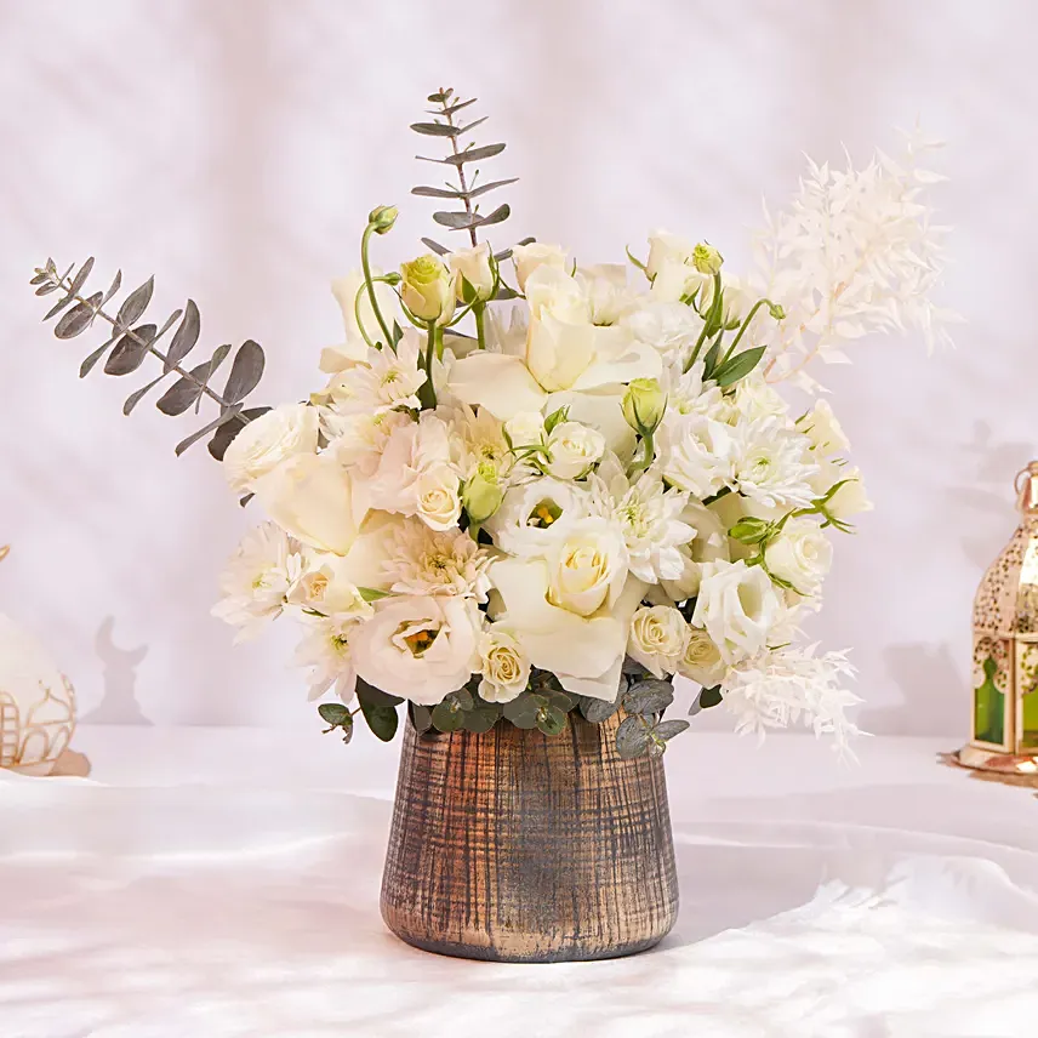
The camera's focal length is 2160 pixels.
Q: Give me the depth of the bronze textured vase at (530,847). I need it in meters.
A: 1.21 metres
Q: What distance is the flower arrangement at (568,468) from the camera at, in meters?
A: 1.15 metres
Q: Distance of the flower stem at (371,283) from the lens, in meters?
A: 1.20 metres
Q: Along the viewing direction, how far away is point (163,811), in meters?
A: 1.52 metres
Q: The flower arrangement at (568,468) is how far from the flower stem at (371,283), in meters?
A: 0.16 metres
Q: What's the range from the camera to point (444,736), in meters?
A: 1.23 metres
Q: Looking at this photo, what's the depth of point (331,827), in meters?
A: 1.56 metres
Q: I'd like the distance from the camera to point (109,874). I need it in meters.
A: 1.45 metres
